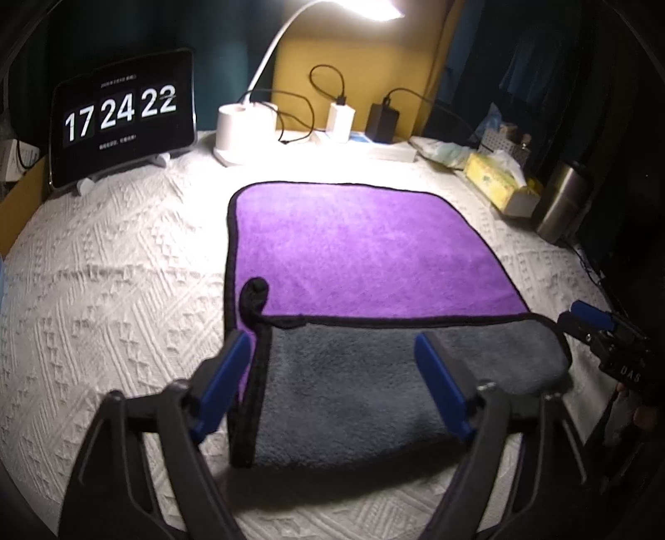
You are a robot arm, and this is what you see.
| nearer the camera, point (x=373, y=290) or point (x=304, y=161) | point (x=373, y=290) |
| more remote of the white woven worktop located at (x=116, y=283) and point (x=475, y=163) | point (x=475, y=163) |
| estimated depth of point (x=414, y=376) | 15 cm |
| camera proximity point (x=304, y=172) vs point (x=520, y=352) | point (x=520, y=352) |
